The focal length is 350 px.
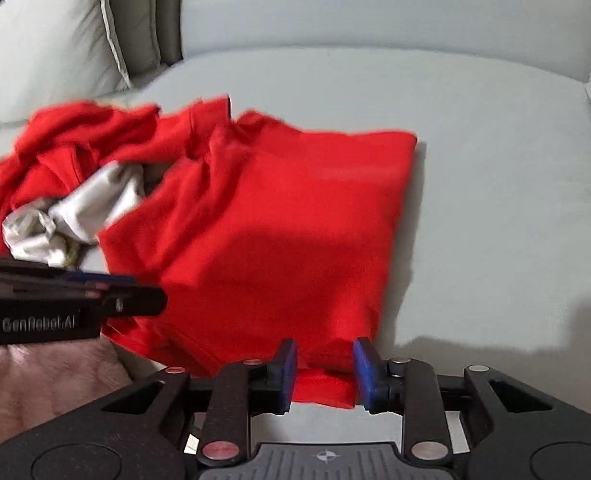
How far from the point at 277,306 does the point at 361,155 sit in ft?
0.54

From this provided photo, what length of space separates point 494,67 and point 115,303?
542 mm

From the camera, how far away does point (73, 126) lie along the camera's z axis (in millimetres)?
333

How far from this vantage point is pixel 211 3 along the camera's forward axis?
0.64 m

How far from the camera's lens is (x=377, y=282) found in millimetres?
219

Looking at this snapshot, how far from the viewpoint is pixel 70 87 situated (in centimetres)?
64.0

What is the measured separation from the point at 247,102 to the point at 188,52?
1.304ft

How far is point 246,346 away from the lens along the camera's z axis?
0.21 metres

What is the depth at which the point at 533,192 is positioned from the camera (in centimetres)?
27.3

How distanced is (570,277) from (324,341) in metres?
0.20

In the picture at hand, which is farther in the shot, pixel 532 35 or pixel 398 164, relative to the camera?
pixel 532 35

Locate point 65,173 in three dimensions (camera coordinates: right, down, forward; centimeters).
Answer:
(-24.2, -7.2, 31.2)

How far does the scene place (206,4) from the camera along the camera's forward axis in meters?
0.64

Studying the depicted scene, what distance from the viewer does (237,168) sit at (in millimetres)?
313

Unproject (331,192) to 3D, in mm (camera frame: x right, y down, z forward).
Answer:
(28, -38, 278)

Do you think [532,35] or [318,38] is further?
[318,38]

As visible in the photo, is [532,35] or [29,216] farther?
[532,35]
